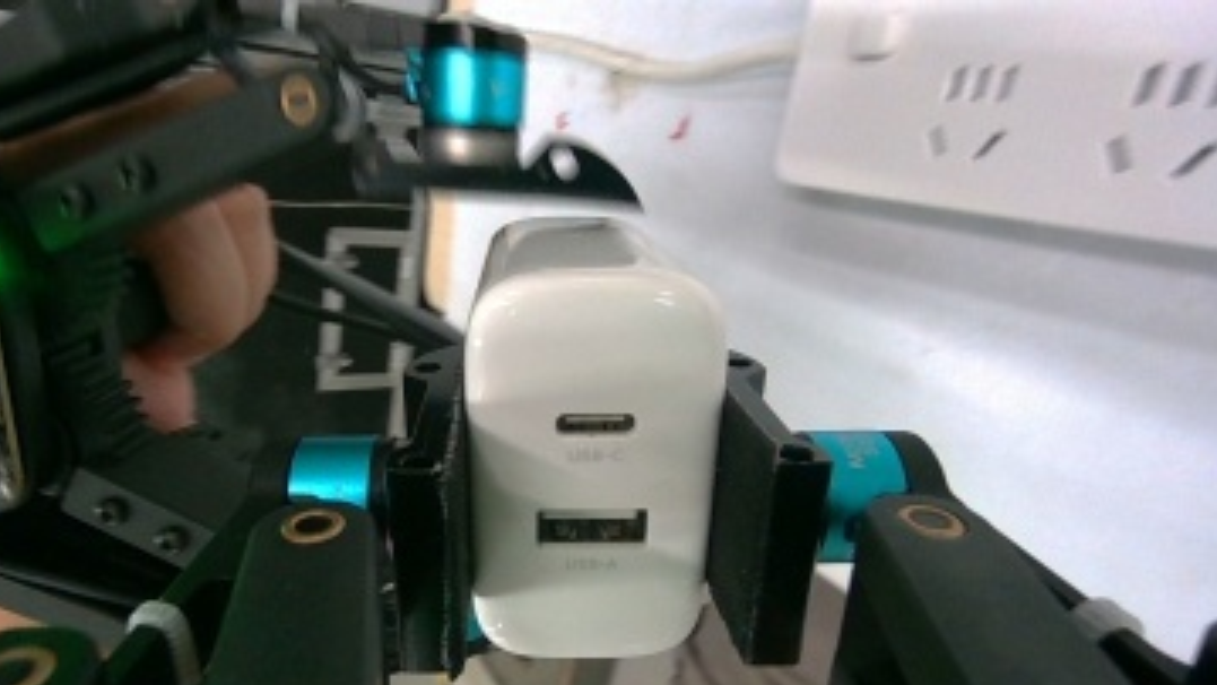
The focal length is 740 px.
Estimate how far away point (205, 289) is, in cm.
14.9
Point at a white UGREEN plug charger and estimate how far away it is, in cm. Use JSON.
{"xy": [598, 350], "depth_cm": 9.1}
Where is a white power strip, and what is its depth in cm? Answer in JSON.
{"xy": [1011, 110], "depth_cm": 17.8}
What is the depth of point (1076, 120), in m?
0.167
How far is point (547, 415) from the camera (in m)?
0.094
